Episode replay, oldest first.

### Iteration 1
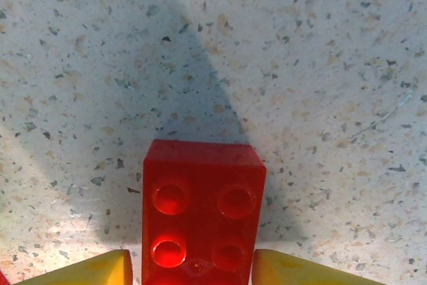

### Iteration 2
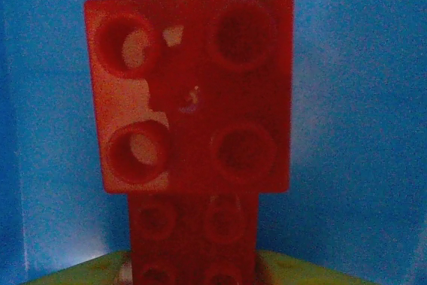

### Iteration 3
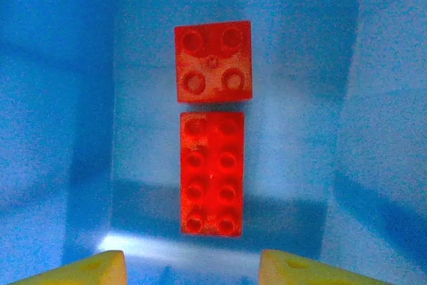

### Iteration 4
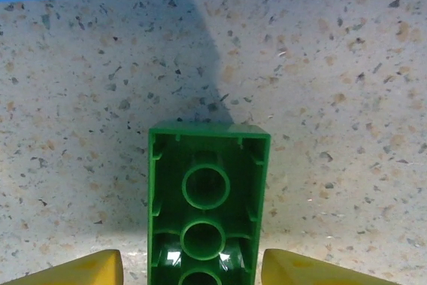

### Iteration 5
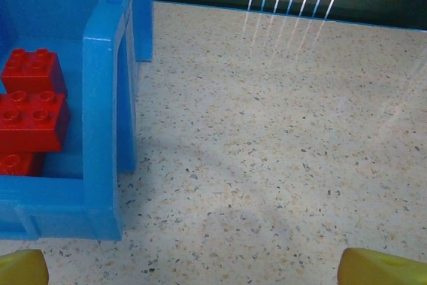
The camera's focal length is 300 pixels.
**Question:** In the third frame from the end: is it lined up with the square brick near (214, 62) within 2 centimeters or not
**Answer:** No.

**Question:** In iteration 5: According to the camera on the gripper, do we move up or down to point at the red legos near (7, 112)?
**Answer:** Up.

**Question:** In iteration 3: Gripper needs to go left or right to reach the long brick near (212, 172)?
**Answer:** Right.

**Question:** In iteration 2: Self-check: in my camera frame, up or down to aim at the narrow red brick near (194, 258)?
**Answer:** Up.

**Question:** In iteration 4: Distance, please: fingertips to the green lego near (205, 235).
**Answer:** Approx. 1.2 centimeters.

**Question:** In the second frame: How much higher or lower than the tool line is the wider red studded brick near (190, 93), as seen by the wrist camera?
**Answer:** Up 6.1 centimeters.

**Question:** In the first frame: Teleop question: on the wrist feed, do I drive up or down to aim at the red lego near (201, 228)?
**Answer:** Up.

